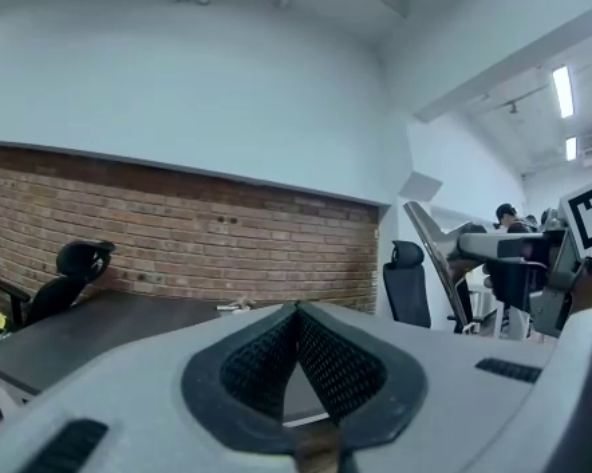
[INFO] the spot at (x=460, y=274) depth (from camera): 21.4 cm
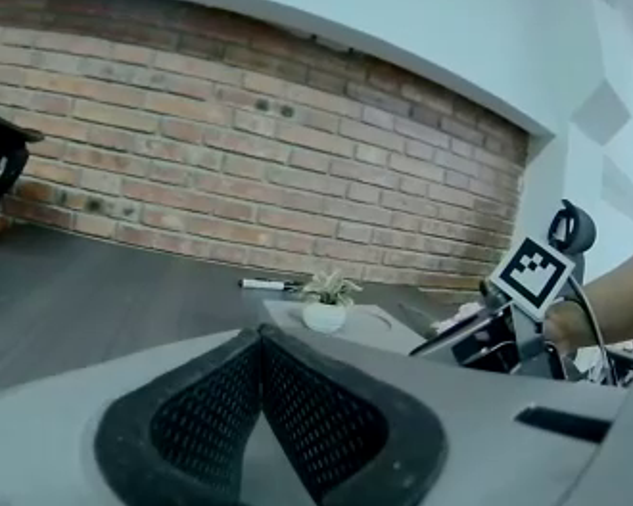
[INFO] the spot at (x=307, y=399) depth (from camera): 8.7 cm
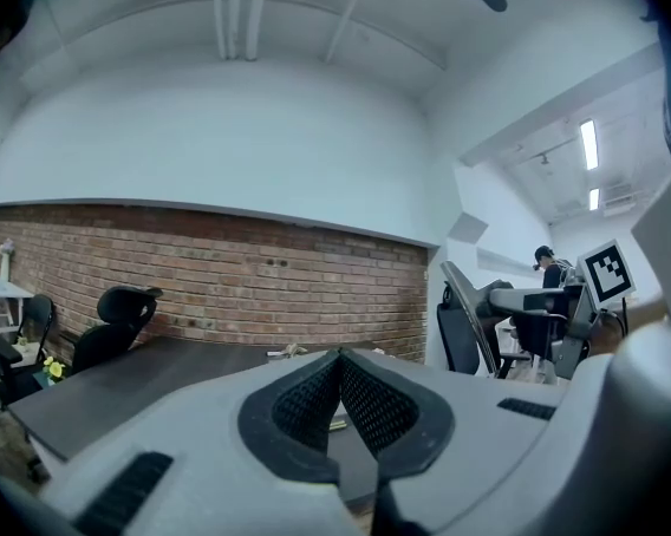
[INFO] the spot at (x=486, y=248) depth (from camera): 138.1 cm
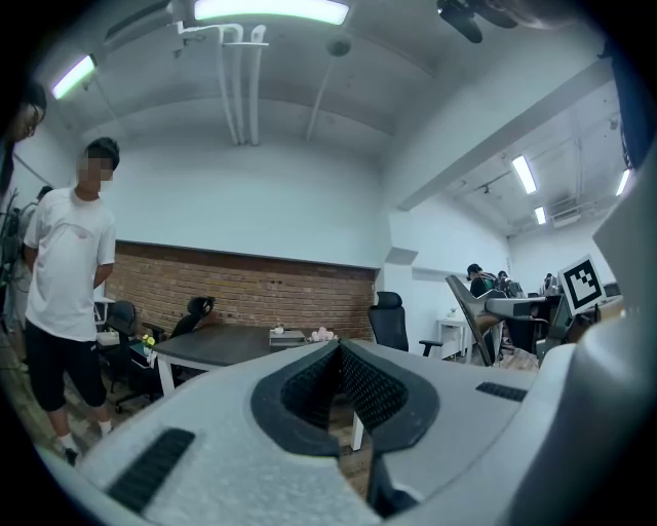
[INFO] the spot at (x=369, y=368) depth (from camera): 7.4 cm
